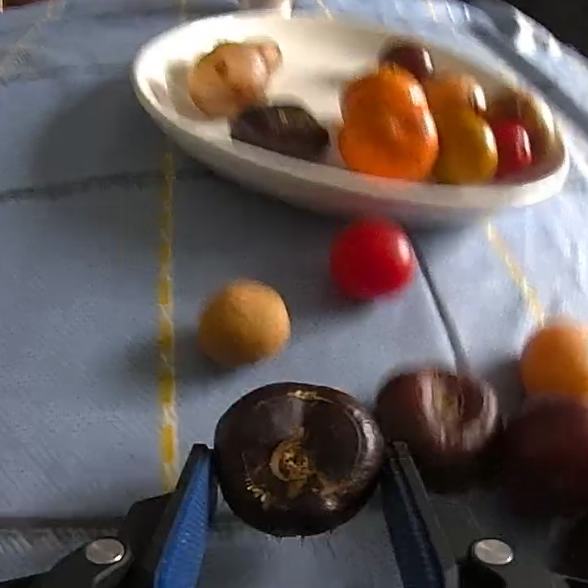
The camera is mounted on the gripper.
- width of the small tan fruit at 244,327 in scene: 3.0 cm
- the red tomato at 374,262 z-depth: 17.6 cm
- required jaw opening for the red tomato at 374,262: 3.2 cm
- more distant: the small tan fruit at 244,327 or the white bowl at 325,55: the white bowl
